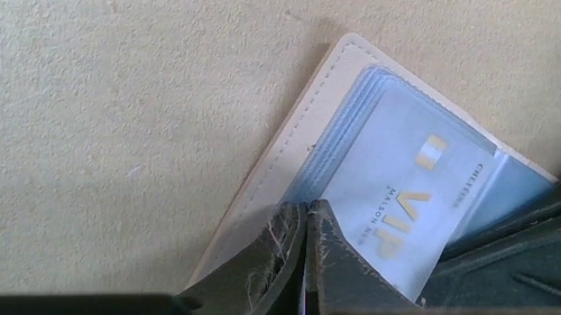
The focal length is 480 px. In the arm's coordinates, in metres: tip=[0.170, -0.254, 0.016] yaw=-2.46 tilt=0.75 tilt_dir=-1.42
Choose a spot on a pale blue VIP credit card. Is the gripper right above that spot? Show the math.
Pale blue VIP credit card: pixel (415, 181)
Where the gripper would land: (294, 200)
Offset right in the image ≈ 0.040 m
Offset up in the image ≈ 0.005 m
Image right, in the arm's axes = (cos(yaw), sin(yaw)) = (cos(-2.46), sin(-2.46)) = (-0.777, -0.630)
Image up, in the arm's axes = (-sin(yaw), cos(yaw)) = (0.630, -0.777)
Move = offset right * image right + offset up * image up = 0.040 * (-0.777, -0.630) + 0.005 * (0.630, -0.777) = (-0.028, -0.029) m
Goal = tip + move = (0.170, -0.254) + (-0.028, -0.029) = (0.142, -0.283) m
Distance to move = sqrt((-0.028)^2 + (-0.029)^2) = 0.040 m
Lined up (within 0.02 m)? 0.040 >= 0.02, so no
